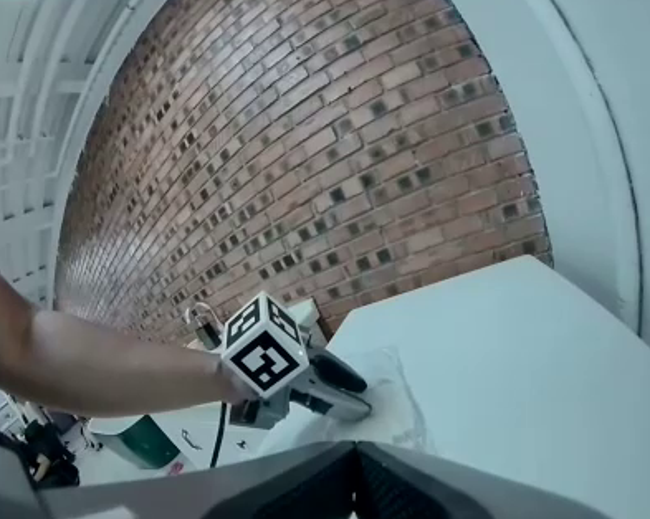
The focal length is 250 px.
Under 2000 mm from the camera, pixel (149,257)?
yes
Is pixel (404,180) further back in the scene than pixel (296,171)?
no
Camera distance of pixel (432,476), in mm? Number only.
57
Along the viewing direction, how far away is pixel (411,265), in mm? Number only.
787
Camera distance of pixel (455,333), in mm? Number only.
416
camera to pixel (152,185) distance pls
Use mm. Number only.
1191
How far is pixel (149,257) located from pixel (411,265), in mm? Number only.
1425
